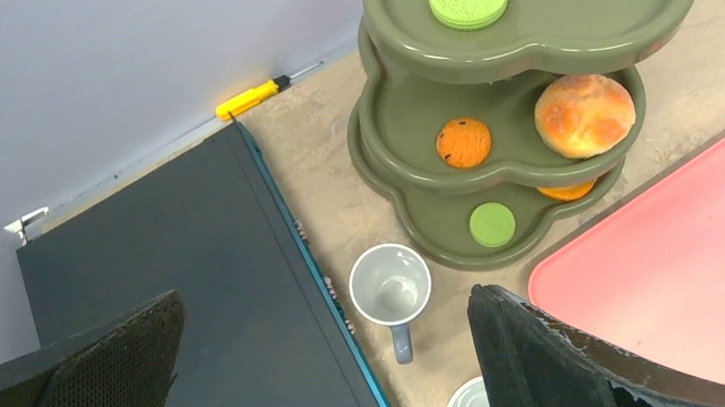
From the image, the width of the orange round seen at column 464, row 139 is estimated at 41 mm.
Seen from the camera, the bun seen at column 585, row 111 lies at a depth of 328 mm.
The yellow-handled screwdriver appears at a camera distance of 587 mm.
